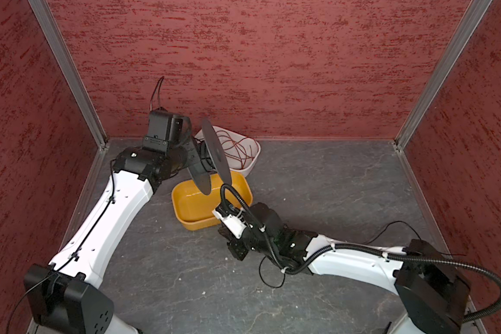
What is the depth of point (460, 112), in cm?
95.2
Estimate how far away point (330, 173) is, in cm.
115.4
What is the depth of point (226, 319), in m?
0.828
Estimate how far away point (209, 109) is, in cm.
116.0
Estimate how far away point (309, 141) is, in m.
1.249
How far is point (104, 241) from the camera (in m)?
0.458
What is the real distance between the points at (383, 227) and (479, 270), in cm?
58.8
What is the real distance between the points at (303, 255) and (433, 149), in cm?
75.9
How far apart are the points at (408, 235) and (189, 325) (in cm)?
71.2
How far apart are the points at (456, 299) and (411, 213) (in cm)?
62.2
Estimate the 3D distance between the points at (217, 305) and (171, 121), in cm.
52.8
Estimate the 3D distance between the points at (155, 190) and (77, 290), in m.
0.203
